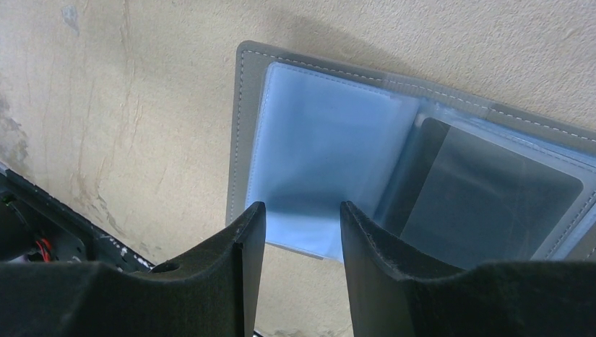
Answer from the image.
**Question:** Tell me: the point at 408,132 or the point at 134,37, which is nearer the camera?
**Answer:** The point at 408,132.

**Question:** Tell me: the point at 361,140 or the point at 329,224, which is nearer the camera?
**Answer:** The point at 361,140.

**Question:** Judging from the image, how far is the point at 408,132 from the point at 339,116? [centimetres]
**Answer:** 3 cm.

**Question:** How far is the point at 329,224 from the point at 424,58? [centimetres]
**Answer:** 9 cm.

**Question:** please estimate depth for the point at 339,116
[centimetres]
**Answer:** 13 cm.

